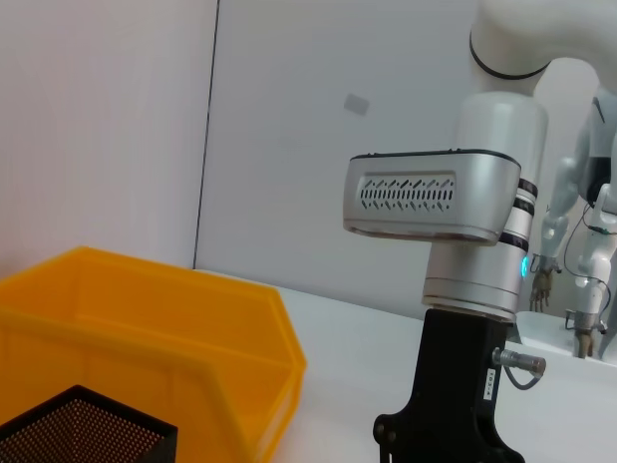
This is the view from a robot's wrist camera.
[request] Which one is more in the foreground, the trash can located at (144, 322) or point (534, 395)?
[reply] the trash can located at (144, 322)
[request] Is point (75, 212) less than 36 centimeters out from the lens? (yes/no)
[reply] no
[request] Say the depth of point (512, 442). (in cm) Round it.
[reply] 55 centimeters
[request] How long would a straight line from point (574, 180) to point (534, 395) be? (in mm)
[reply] 1794 millimeters
